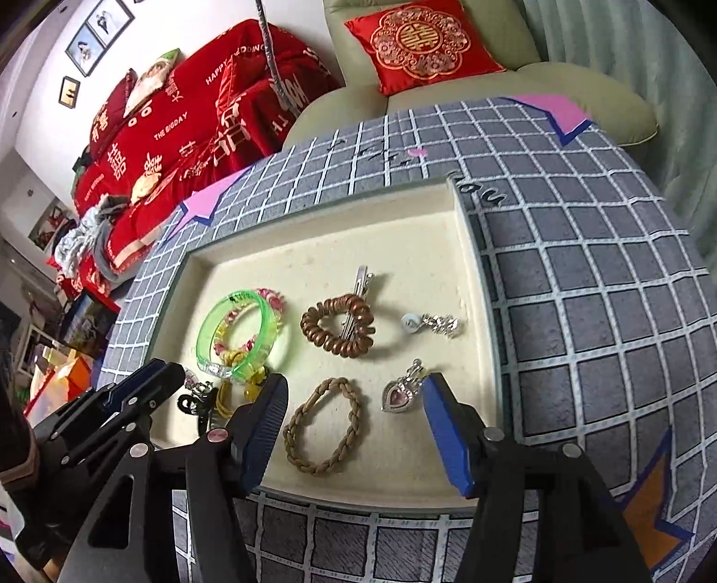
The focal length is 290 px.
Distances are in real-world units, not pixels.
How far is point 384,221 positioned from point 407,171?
3.09 inches

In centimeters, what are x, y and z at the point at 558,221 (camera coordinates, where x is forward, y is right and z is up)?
(18.0, 15.8, 5.8)

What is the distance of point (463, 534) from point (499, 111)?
1.430ft

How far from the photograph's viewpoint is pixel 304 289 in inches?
8.89

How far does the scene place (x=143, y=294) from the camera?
36.6 centimetres

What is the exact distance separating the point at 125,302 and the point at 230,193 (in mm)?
273

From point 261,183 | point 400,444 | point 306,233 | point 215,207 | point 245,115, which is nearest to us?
point 400,444

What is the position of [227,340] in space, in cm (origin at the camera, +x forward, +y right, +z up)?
(22.6, -11.3, -4.2)

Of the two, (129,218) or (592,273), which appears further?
(129,218)

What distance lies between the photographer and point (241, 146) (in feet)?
2.514

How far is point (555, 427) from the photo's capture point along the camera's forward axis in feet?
0.373

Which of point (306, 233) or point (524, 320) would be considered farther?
point (306, 233)

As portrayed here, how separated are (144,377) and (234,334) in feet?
0.293

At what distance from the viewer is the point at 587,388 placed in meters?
0.117

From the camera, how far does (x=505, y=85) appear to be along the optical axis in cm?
53.5

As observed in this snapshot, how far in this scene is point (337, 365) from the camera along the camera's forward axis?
179 millimetres

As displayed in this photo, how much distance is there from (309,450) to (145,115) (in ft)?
6.497

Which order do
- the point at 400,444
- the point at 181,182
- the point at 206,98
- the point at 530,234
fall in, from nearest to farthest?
the point at 400,444 → the point at 530,234 → the point at 181,182 → the point at 206,98

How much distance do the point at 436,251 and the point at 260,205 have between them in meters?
0.241

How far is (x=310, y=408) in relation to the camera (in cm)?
16.8

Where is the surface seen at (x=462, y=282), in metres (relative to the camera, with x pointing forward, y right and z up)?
(0.181, 0.069, 0.007)

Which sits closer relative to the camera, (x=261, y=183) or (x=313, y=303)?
(x=313, y=303)

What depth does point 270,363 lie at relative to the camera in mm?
199
